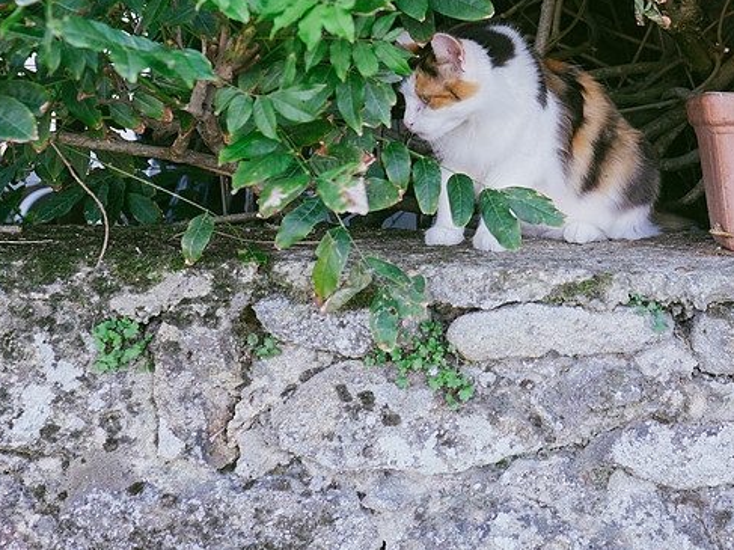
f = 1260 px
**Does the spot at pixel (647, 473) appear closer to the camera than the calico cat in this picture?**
Yes

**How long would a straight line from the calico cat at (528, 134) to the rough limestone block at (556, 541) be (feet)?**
1.7ft

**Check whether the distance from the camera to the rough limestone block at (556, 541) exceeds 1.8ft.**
Yes

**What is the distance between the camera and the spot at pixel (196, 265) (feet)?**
4.7ft

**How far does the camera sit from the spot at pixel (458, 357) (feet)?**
4.6ft

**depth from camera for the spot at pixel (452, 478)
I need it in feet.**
4.5ft

